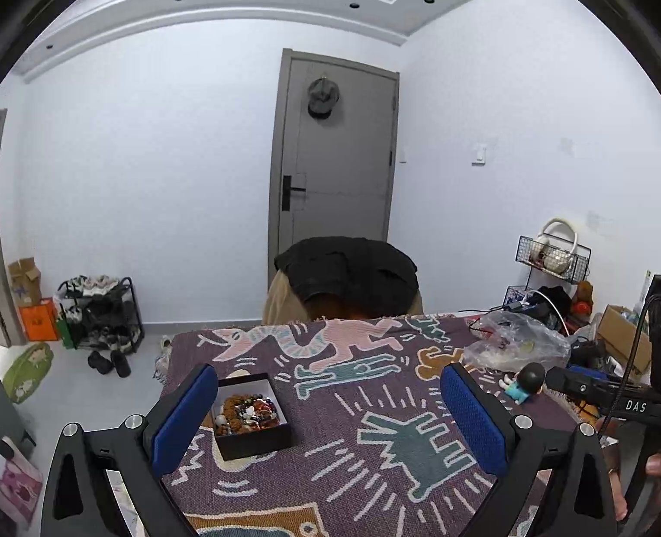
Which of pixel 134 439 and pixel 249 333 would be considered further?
pixel 249 333

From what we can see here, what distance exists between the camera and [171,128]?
4.353ft

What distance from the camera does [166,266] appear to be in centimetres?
159.2

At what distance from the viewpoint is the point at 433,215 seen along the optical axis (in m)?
1.489

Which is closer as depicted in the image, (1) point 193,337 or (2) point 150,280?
(1) point 193,337

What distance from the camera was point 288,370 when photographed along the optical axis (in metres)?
0.497

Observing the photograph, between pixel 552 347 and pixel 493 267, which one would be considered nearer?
pixel 552 347

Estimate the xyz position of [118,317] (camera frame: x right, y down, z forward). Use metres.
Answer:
(-1.429, 0.304, 1.357)

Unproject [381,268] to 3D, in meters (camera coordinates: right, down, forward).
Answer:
(0.171, -0.001, 0.886)

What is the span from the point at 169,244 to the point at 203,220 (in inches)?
11.52

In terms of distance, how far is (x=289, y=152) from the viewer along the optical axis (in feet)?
5.335

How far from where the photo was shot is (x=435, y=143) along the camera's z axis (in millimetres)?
1400

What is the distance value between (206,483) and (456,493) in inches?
13.34

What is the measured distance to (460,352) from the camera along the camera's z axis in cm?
57.8

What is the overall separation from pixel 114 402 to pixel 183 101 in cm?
189.0

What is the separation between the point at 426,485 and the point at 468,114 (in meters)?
1.520

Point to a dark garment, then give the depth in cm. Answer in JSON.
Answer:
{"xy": [350, 276], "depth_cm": 87.2}

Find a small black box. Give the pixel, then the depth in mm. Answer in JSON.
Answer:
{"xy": [252, 418], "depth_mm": 325}

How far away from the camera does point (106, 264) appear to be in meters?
1.414
